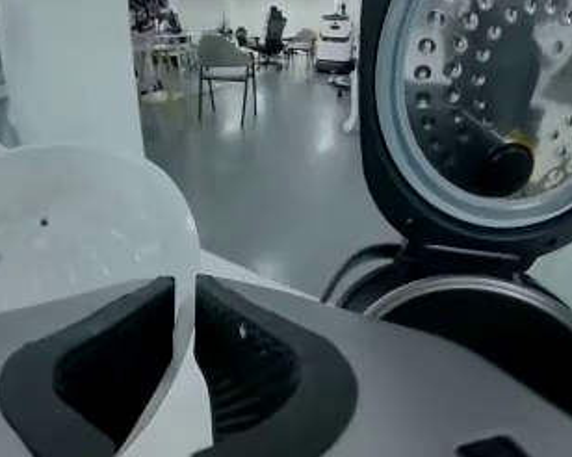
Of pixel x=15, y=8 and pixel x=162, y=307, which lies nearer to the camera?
Pixel x=162, y=307
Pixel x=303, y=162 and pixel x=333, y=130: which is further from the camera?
Pixel x=333, y=130
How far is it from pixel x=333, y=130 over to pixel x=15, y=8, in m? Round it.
Approximately 2.4 m
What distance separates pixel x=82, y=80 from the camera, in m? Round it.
Approximately 0.4 m
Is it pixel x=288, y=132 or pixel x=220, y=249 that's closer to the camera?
Pixel x=220, y=249
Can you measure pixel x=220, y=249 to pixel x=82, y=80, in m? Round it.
Approximately 1.0 m
